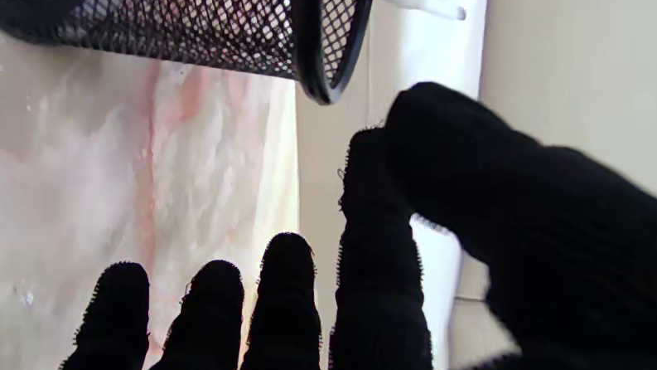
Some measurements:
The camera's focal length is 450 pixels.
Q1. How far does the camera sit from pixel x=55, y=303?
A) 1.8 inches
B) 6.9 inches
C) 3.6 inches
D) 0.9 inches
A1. B) 6.9 inches

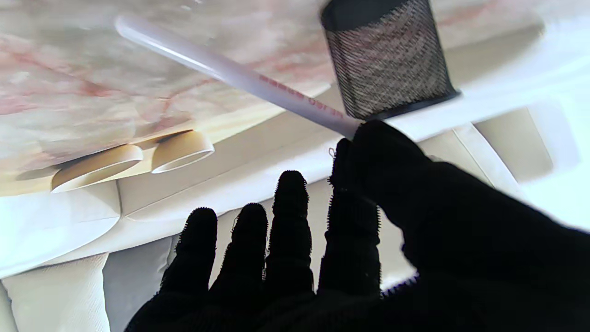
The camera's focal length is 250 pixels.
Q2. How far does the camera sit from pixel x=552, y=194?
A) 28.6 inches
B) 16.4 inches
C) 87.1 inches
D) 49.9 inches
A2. B) 16.4 inches

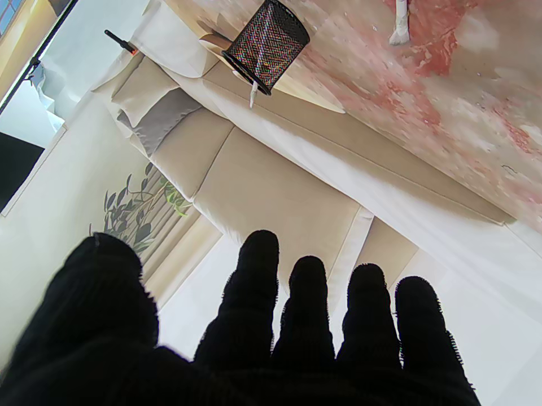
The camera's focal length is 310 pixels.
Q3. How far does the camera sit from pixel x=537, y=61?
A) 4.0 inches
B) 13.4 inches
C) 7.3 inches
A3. C) 7.3 inches

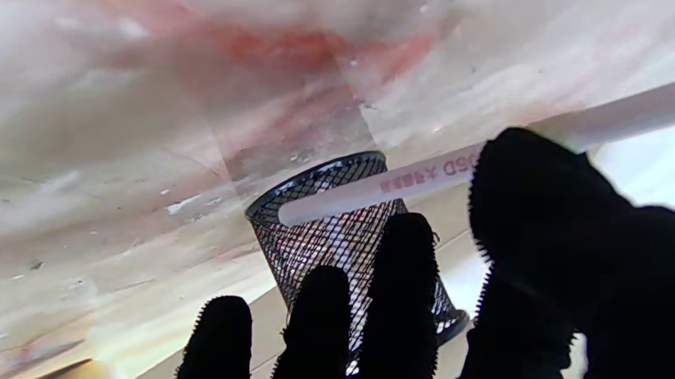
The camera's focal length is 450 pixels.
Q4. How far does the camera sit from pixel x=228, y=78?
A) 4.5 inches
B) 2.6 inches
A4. A) 4.5 inches

